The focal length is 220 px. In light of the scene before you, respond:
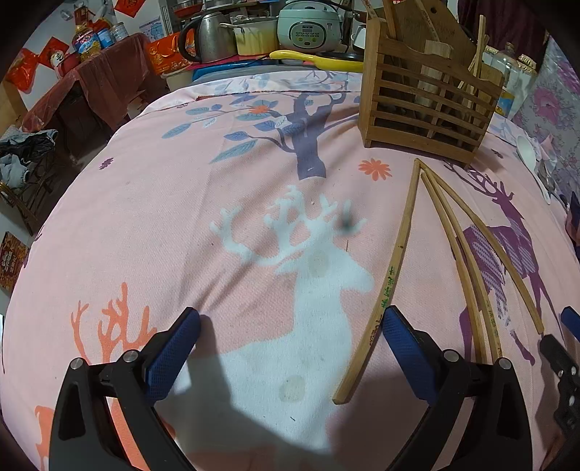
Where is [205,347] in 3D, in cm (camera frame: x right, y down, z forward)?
(-4.4, 5.7, 9.8)

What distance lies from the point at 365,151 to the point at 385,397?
20.2 cm

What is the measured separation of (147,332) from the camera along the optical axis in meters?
0.100

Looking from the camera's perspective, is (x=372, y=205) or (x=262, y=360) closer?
(x=262, y=360)

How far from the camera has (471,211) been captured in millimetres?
152

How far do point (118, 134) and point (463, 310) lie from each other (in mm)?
507

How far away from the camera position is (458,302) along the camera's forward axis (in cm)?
10.9

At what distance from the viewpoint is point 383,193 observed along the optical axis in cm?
16.3

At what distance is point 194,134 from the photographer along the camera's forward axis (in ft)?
0.745

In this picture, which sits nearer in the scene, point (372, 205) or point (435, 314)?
point (435, 314)

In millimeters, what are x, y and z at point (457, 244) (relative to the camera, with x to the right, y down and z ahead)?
(123, 5, 131)

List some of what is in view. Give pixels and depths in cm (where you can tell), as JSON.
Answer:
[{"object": "rice cooker", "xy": [308, 26]}, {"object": "slatted wooden utensil holder", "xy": [424, 108], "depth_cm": 16.1}, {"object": "kettle", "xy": [210, 36]}, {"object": "pink deer-print cloth", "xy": [181, 202], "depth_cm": 15.9}]

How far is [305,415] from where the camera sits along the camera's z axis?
79 mm

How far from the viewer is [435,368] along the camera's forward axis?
5.6cm

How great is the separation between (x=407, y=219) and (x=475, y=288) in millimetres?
73

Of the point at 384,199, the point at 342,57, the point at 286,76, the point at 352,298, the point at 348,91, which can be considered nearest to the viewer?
the point at 352,298

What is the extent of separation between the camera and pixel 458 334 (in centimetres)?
9.7

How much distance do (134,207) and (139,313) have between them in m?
0.100
